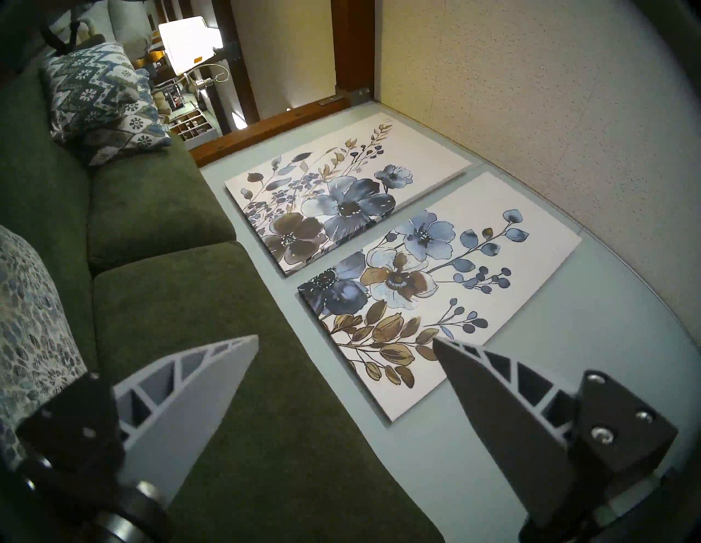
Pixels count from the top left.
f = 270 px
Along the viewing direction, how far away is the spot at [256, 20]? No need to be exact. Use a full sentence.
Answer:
The spot at [256, 20] is at a depth of 2.8 m.
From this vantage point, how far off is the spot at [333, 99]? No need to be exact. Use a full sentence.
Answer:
From the lens, the spot at [333, 99] is about 2.0 m away.
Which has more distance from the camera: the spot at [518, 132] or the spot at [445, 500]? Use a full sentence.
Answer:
Comparing the spot at [518, 132] and the spot at [445, 500], the more distant object is the spot at [518, 132].
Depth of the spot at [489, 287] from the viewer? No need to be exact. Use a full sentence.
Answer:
The z-distance from the camera to the spot at [489, 287] is 1.0 m.
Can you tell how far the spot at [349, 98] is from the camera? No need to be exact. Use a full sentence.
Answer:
From the viewpoint of this photo, the spot at [349, 98] is 2.0 m away.
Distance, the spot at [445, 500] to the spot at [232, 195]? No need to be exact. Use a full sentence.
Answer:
The segment joining the spot at [445, 500] and the spot at [232, 195] has a length of 1.7 m.
